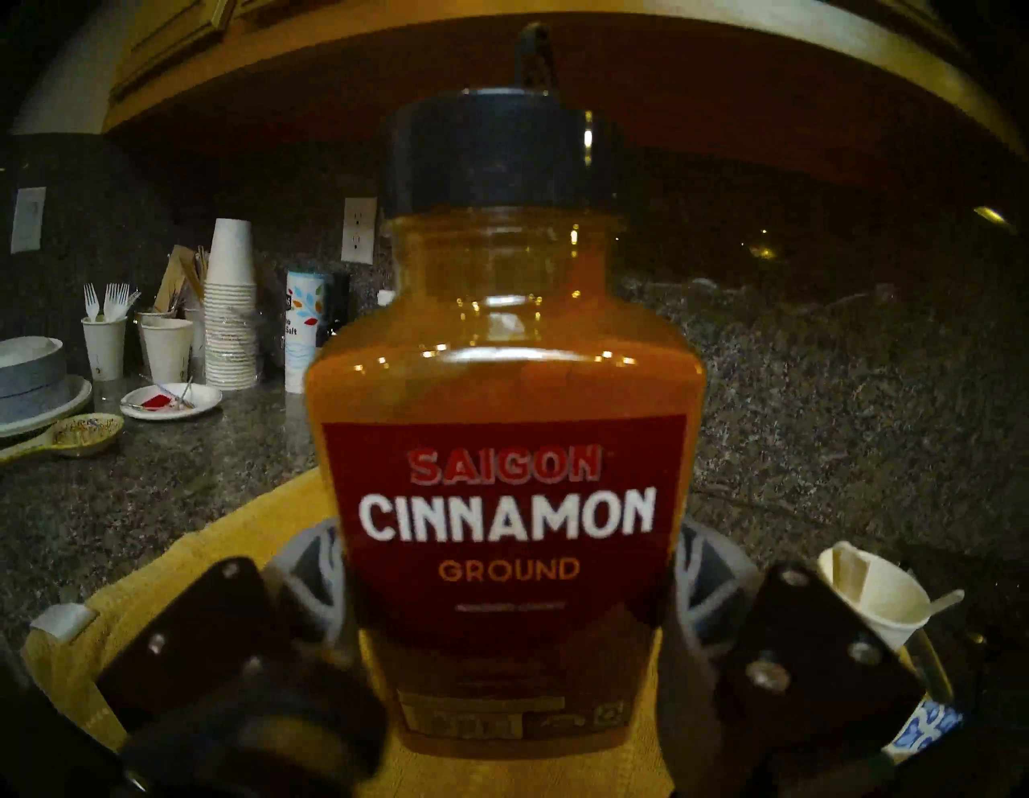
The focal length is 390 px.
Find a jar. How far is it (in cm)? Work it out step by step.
Location: (505, 422)
Endpoints: (306, 391), (693, 458)
Apparent size = √((693 - 306)² + (458 - 391)²) = 393 px
Actual size ≈ 7.3 cm
Distance from the camera = focal length · actual size / apparent size = 390 · 7.3 / 393 = 7.2 cm
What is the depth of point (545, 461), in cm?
7.0
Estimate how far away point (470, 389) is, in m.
0.065
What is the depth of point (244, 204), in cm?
71.4
